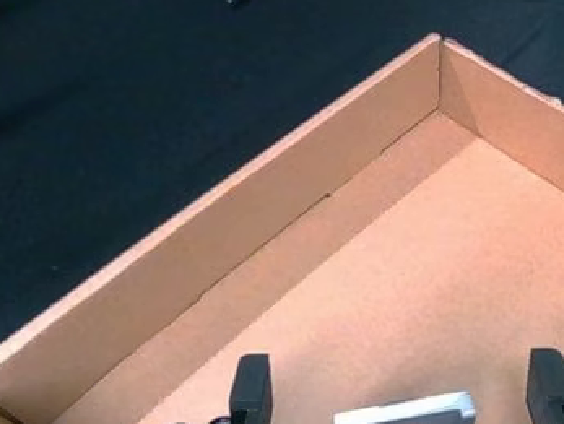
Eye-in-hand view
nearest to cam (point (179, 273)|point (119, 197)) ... Point (179, 273).
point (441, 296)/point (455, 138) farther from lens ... Point (455, 138).
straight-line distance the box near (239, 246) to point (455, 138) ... 4in.
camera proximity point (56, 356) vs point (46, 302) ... Point (56, 356).
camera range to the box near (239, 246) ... 9in.
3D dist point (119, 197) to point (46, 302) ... 2in.
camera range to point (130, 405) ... 9in.
